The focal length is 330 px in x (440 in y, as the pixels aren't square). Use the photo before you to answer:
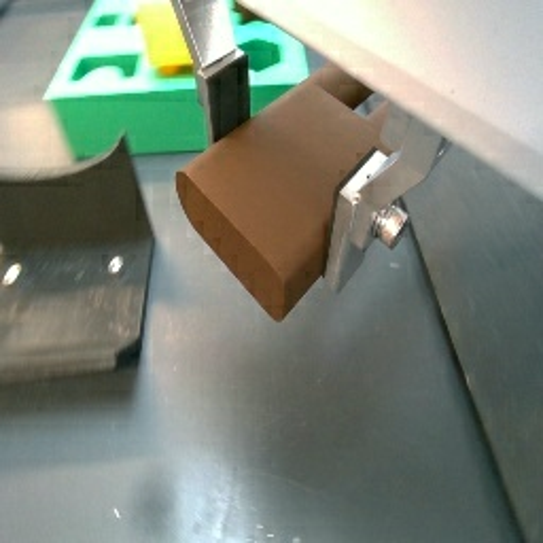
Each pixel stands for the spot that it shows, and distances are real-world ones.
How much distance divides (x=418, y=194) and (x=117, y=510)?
0.26 meters

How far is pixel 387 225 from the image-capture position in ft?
0.36

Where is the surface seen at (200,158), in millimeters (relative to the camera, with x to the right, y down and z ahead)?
(-27, -36, 140)

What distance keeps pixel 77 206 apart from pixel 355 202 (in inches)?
8.35

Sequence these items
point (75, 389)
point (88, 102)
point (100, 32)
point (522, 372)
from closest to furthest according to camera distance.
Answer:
point (522, 372), point (75, 389), point (88, 102), point (100, 32)

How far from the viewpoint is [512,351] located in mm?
185

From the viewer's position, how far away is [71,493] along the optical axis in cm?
18.1

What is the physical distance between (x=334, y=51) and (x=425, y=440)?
17.7cm

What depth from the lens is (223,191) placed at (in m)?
0.13

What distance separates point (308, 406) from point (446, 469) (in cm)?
8.0

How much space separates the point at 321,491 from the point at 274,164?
13.3cm

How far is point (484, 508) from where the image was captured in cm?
17.4

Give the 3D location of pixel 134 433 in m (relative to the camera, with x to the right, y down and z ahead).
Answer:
(-0.078, 0.072, 0.195)

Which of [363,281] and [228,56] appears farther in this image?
[363,281]

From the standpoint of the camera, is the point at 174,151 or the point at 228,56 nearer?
the point at 228,56

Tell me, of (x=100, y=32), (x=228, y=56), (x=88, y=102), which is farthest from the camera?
(x=100, y=32)

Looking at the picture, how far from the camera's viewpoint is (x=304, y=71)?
0.973 ft

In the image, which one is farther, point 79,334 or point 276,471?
point 79,334

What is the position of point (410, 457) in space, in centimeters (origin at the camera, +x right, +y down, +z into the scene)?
(8.3, 7.9, 18.7)

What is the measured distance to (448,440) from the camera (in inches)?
7.50

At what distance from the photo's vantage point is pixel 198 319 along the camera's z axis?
233mm

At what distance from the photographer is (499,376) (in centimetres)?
18.6
